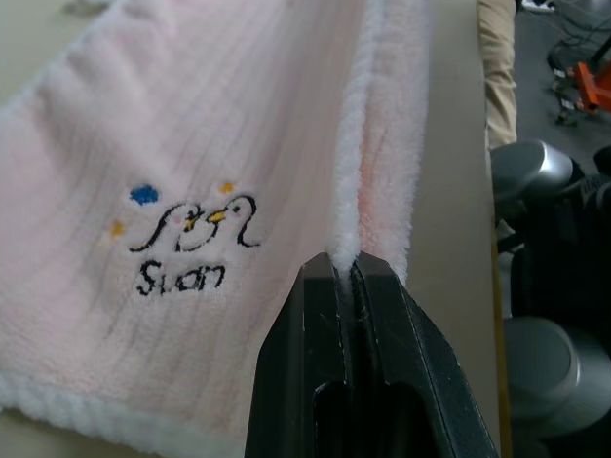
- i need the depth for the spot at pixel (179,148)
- 177 millimeters
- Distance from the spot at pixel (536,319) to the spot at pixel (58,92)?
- 363 millimeters
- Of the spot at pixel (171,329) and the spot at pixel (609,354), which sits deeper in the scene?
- the spot at pixel (609,354)
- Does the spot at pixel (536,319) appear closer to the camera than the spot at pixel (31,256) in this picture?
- no
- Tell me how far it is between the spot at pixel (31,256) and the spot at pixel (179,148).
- 74 millimeters
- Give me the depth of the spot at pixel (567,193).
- 367 millimeters
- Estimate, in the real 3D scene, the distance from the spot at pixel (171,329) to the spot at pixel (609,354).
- 333 millimeters
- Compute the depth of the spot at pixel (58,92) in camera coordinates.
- 179 millimeters
